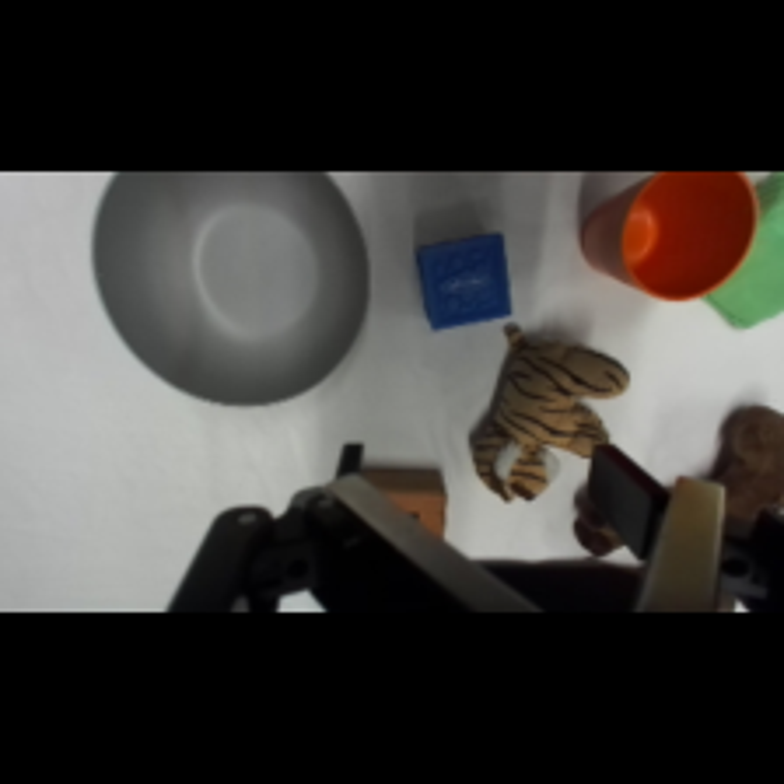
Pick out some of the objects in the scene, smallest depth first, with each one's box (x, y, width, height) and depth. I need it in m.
- blue block: [416, 234, 95, 95]; 0.289 m
- orange cup: [581, 172, 179, 129]; 0.312 m
- striped tiger plush toy: [472, 326, 158, 174]; 0.315 m
- gray bowl: [94, 172, 277, 234]; 0.336 m
- brown wooden block: [364, 469, 84, 70]; 0.347 m
- brown plush toy: [718, 406, 66, 130]; 0.360 m

